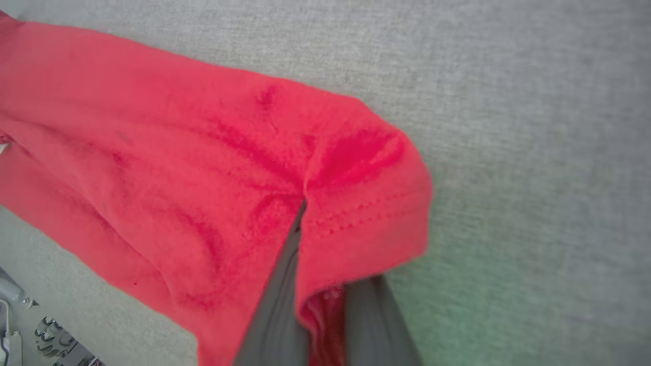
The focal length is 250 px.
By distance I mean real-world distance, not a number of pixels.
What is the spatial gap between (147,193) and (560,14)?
0.210 meters

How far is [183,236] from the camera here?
12.2 cm

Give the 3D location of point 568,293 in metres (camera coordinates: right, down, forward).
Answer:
(0.084, 0.039, 0.080)

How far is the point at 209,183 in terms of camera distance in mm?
124

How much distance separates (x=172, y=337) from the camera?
0.129m

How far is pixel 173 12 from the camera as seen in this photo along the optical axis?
0.496ft

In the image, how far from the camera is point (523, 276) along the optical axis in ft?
0.277

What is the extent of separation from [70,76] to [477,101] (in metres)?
0.256

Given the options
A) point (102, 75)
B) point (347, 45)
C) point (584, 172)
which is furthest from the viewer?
point (102, 75)

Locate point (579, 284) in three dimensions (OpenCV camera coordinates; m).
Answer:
(0.087, 0.036, 0.079)

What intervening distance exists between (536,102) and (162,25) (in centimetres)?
20.2

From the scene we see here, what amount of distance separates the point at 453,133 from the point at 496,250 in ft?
0.150

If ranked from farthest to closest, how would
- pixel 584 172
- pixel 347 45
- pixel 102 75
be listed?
1. pixel 102 75
2. pixel 347 45
3. pixel 584 172

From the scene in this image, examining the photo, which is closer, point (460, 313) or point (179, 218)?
point (460, 313)

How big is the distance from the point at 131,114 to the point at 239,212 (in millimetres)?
98

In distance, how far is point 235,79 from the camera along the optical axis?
123mm

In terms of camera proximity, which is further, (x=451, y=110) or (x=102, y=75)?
(x=102, y=75)

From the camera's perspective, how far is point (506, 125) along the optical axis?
0.091 m

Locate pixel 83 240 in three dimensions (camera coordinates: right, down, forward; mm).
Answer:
(-156, 41, 155)

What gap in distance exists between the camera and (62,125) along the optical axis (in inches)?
6.54

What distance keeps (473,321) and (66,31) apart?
0.311m

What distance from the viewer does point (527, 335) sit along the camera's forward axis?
82 millimetres
